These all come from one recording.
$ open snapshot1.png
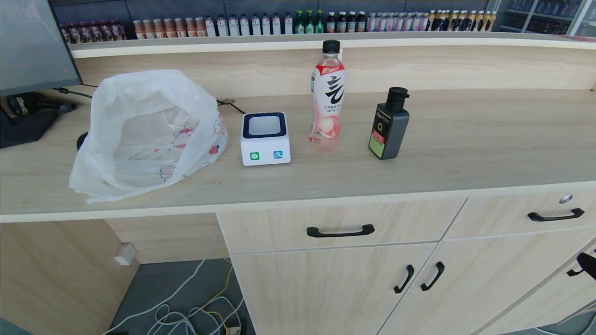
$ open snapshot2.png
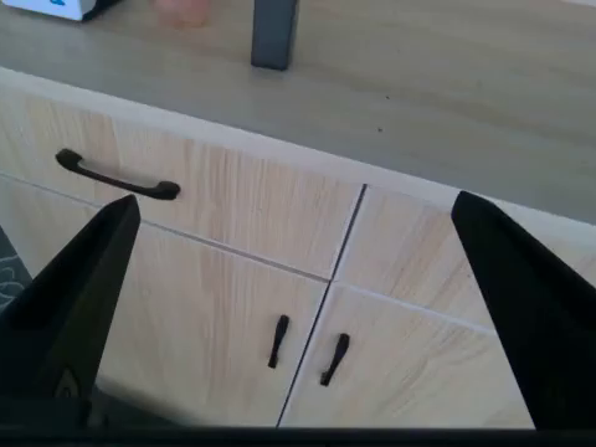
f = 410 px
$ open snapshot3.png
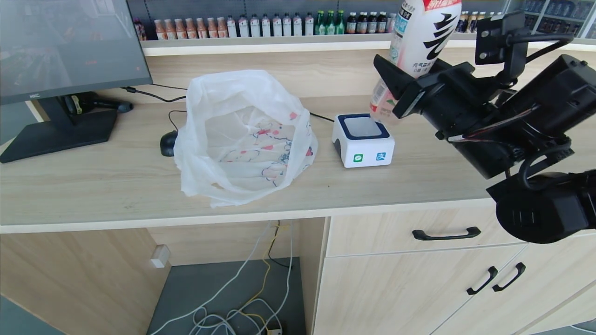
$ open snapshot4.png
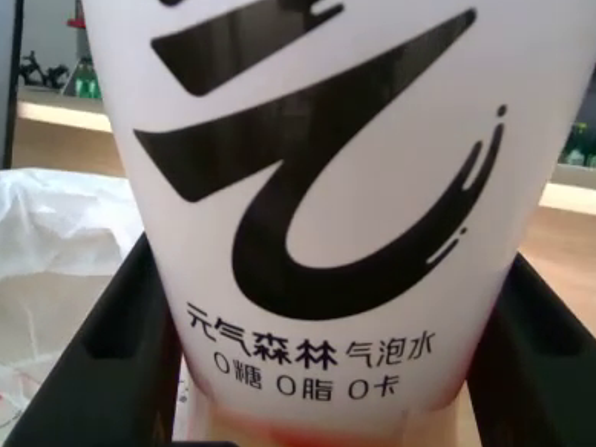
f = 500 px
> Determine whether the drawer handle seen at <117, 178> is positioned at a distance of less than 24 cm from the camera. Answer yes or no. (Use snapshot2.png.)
no
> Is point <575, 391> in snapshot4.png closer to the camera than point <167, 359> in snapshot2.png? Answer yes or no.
yes
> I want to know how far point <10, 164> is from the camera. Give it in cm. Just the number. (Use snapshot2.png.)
42.2
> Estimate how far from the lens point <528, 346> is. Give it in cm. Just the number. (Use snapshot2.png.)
9.0
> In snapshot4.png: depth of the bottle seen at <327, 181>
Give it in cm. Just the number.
5.9
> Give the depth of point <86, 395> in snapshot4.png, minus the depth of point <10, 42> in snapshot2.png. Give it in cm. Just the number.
-29.1
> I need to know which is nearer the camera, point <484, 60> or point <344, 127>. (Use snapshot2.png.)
point <344, 127>
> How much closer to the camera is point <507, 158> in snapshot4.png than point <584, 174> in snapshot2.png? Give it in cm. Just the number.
29.0
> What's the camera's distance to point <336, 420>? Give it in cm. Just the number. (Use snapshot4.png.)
8.3
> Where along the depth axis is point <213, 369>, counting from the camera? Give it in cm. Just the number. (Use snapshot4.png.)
8.5
